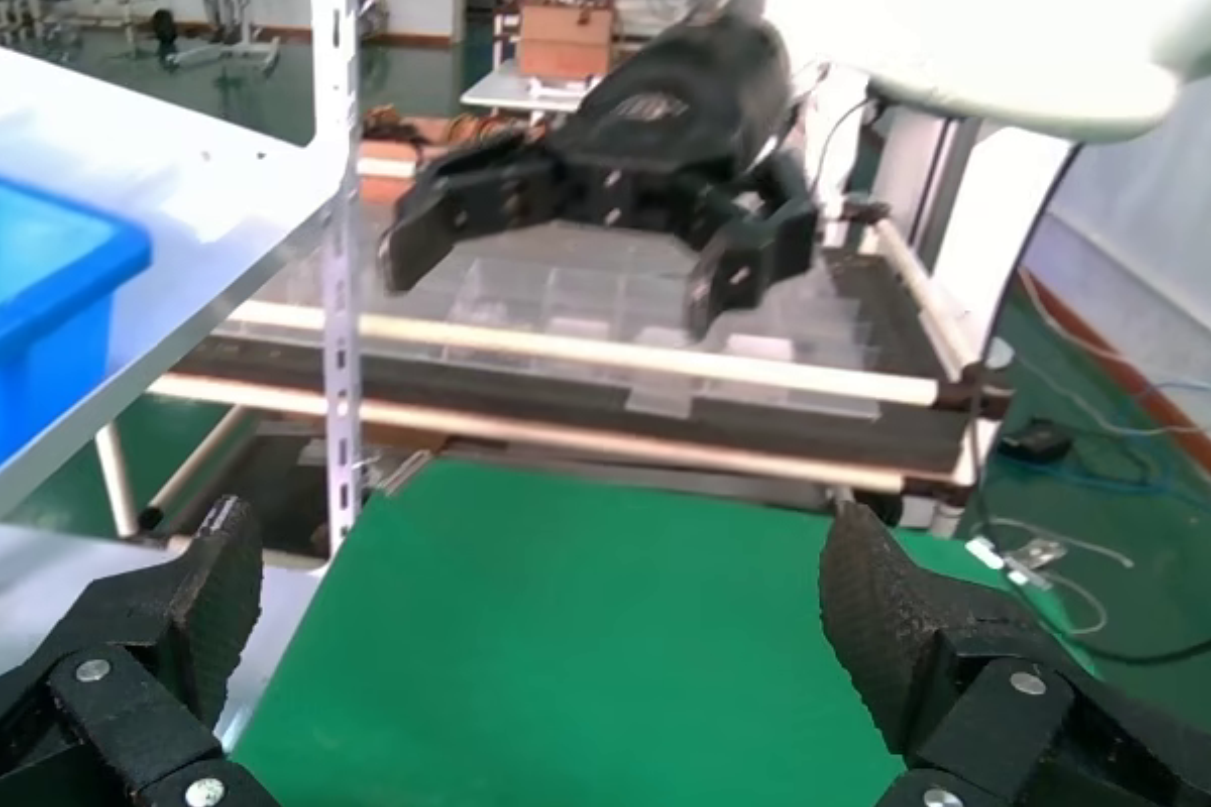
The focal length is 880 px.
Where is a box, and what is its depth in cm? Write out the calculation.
Location: (564, 29)
Edge pixels: (519, 40), (612, 43)
Size in pixels = √((612 - 519)² + (43 - 40)²) = 93 px
Physical size ≈ 28.7 cm
Depth = focal length × physical size / size in pixels = 880 × 28.7 / 93 = 271.6 cm
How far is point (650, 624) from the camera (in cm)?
65.3
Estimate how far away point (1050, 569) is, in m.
2.014
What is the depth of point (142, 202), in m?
0.521
